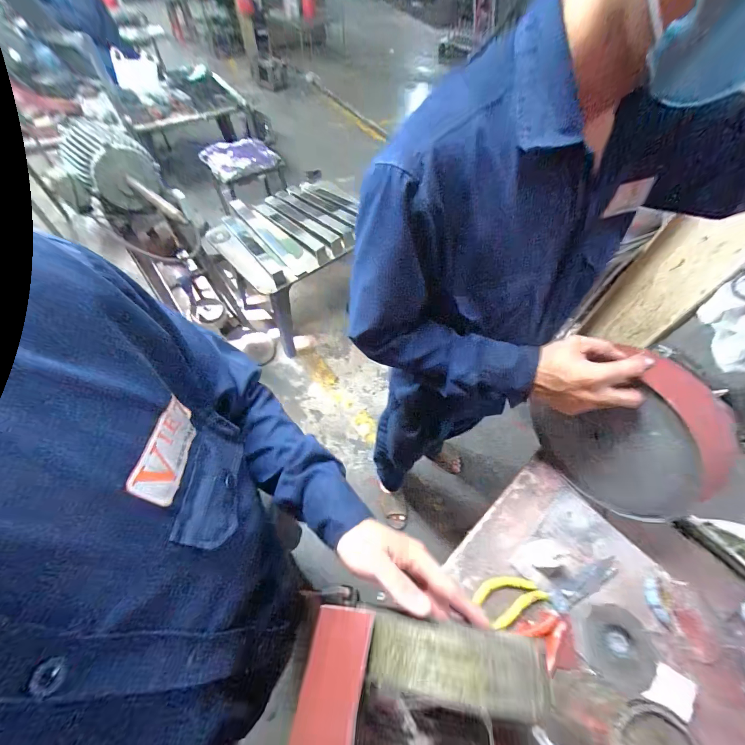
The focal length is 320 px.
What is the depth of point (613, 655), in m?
0.42
